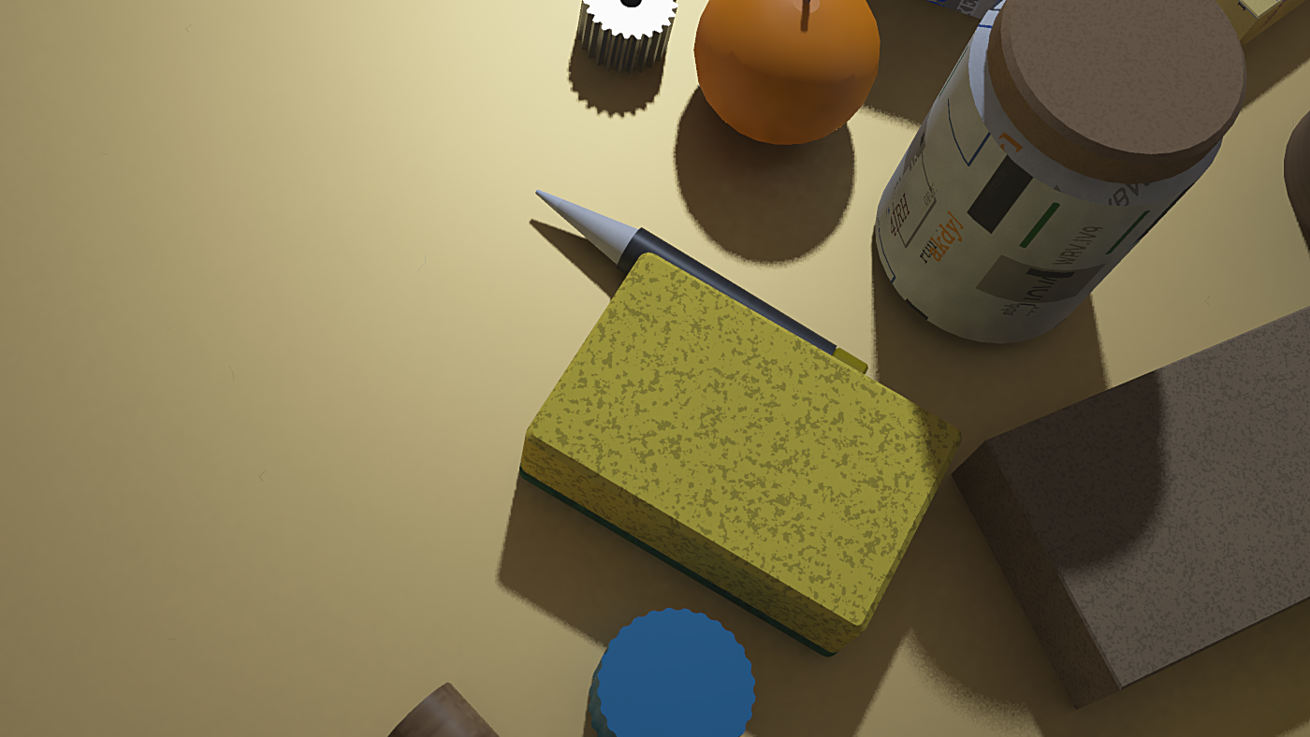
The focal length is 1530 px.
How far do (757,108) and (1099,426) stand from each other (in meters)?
0.150

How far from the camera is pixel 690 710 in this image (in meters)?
0.438

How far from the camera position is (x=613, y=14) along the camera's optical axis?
1.730 feet

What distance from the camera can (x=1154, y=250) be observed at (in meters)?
0.549

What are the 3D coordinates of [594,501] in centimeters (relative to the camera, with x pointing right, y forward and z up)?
(-1.8, 46.5, -4.0)

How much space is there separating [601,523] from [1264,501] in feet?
0.678

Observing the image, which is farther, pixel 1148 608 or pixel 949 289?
pixel 949 289

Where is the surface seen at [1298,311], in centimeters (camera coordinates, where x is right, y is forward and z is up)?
(21.2, 50.6, 1.9)

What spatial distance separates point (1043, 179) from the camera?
0.427m

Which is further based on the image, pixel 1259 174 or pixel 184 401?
pixel 1259 174

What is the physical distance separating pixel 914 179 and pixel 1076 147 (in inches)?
3.11

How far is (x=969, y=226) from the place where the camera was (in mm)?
464

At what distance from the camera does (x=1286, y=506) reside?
0.478 m

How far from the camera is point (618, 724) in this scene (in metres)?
0.433

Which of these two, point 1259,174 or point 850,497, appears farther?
point 1259,174

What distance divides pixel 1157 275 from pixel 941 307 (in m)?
0.093

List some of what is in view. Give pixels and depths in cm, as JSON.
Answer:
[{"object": "sponge", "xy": [739, 455], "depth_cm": 45.8}, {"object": "gear", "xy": [626, 32], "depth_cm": 52.5}]

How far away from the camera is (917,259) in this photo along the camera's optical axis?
0.499 meters
